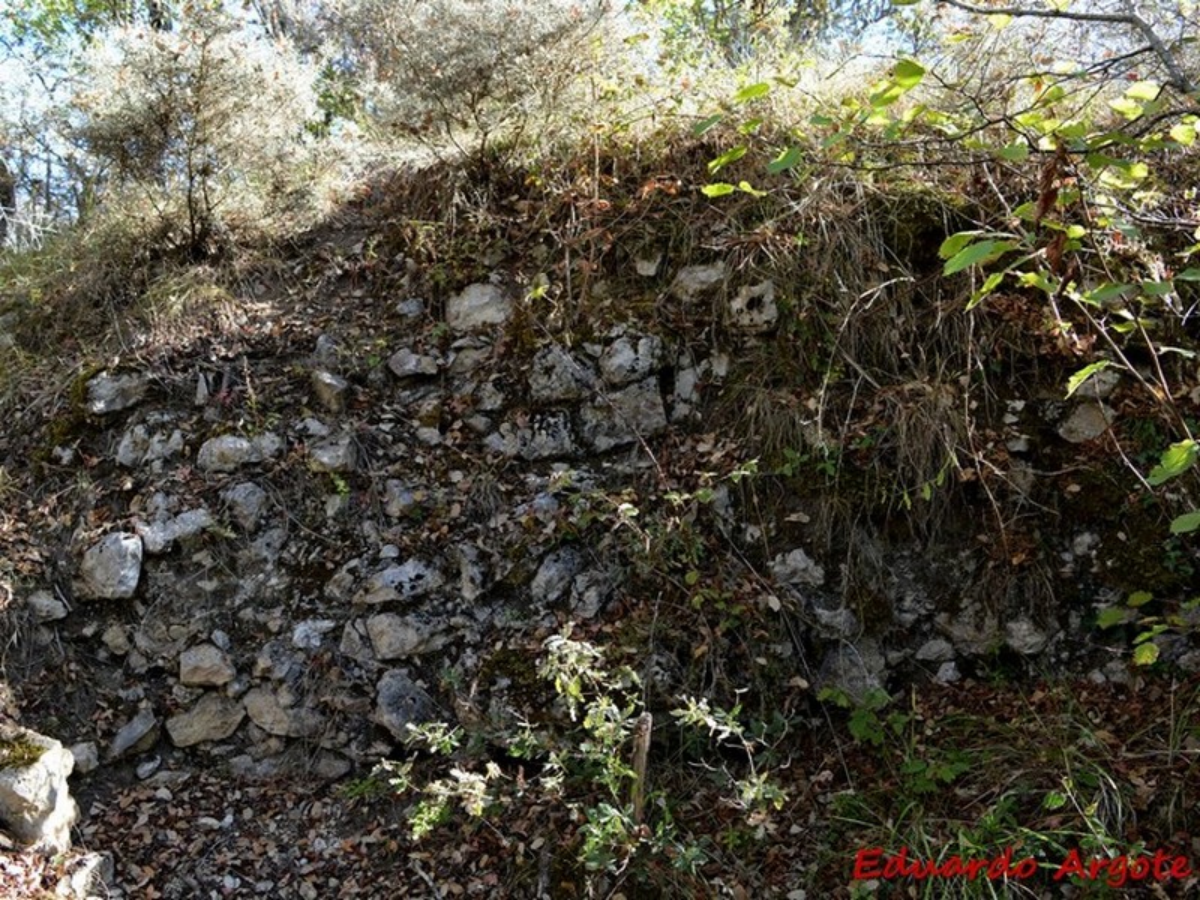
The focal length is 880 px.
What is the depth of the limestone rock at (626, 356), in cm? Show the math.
Endpoints: (598, 360), (661, 360)
Actual size ≈ 27.5 cm
Size in the image = 661 - 598 = 63 px
Depth = focal length · actual size / size in the image = 880 · 27.5 / 63 = 384.1 cm
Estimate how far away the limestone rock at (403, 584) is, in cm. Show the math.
Endpoints: (353, 600), (440, 574)
Actual size ≈ 36.8 cm
Size in the image = √((440 - 353)² + (600 - 574)²) = 91 px
Depth = focal length · actual size / size in the image = 880 · 36.8 / 91 = 355.9 cm
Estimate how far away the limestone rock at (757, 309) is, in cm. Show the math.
Endpoints: (761, 281), (761, 332)
Actual size ≈ 22.1 cm
Size in the image = 332 - 281 = 51 px
Depth = focal length · actual size / size in the image = 880 · 22.1 / 51 = 381.3 cm
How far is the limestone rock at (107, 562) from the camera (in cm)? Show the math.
Endpoints: (114, 532), (114, 600)
Actual size ≈ 28.4 cm
Size in the image = 600 - 532 = 68 px
Depth = focal length · actual size / size in the image = 880 · 28.4 / 68 = 367.5 cm
